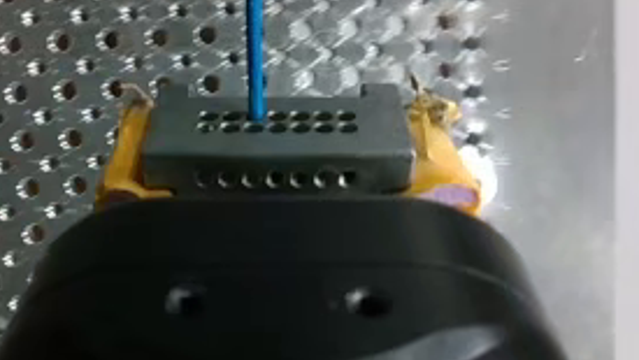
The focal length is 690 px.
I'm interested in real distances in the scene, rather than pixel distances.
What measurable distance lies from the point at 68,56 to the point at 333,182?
200 millimetres

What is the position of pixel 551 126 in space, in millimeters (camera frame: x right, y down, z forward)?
(99, -23, 313)

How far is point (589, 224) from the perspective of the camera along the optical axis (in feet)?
1.047

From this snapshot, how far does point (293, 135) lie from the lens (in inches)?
4.91

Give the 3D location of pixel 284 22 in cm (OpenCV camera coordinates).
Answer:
(-1.5, -6.6, 29.4)

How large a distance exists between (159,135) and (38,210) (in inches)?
7.43

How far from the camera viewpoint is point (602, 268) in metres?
0.322

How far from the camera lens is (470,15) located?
30.4 cm

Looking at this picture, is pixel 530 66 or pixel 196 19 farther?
pixel 530 66

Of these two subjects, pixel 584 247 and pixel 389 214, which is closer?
pixel 389 214

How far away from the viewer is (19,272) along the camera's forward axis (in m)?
0.289

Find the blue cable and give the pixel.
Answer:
(256, 17)

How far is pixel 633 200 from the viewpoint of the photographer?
1.085ft

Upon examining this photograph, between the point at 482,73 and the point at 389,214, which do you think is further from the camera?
the point at 482,73

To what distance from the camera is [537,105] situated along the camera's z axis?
31.1cm

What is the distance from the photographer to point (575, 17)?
31.0cm

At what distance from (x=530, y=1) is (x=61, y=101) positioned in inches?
7.93

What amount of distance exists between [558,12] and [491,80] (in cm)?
3.9
